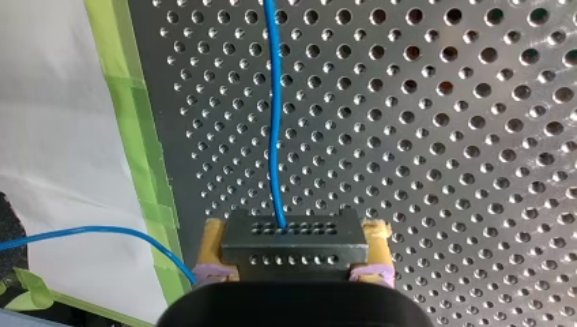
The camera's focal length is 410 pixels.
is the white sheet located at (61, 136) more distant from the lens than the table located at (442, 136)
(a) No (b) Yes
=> b
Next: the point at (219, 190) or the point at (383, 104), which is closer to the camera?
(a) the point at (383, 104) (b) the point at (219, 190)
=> a
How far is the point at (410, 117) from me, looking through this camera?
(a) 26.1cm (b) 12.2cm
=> a
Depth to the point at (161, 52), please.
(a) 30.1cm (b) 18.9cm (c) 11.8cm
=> a
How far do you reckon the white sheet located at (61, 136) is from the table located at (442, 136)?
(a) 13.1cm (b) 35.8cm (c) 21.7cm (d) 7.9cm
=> b
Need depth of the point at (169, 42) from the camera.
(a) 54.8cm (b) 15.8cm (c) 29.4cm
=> c
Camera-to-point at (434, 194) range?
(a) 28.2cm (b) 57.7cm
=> a
